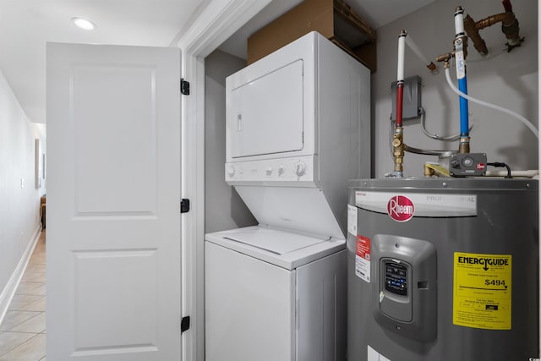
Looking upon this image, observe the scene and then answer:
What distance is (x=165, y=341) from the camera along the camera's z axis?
5.64ft

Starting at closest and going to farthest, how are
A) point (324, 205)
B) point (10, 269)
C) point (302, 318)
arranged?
1. point (302, 318)
2. point (324, 205)
3. point (10, 269)

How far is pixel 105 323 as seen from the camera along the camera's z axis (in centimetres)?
165

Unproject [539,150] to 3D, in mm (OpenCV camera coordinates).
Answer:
(571, -65, 556)

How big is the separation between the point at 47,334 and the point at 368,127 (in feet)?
7.73

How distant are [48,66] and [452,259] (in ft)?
7.36

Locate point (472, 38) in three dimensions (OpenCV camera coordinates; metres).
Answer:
(0.94, -0.66, 1.22)

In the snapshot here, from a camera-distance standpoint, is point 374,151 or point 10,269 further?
point 10,269

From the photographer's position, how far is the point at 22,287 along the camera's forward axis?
3240mm

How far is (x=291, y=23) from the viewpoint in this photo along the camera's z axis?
1538 millimetres

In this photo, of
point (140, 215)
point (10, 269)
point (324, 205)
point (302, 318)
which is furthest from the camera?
point (10, 269)

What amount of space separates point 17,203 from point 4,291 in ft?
4.83

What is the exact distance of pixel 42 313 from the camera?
2.65 m

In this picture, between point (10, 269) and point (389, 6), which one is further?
point (10, 269)

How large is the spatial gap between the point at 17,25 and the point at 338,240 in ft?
8.31

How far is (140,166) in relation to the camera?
1676 millimetres

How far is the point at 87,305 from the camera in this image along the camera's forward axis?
163 cm

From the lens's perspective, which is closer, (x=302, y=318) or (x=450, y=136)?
(x=302, y=318)

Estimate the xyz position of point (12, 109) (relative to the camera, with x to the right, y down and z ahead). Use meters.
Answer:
(-3.28, -0.90, 3.33)

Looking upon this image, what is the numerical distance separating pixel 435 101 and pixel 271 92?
96 centimetres

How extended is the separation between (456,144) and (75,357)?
8.54 ft

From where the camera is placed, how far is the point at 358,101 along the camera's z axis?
62.3 inches

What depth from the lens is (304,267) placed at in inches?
47.0
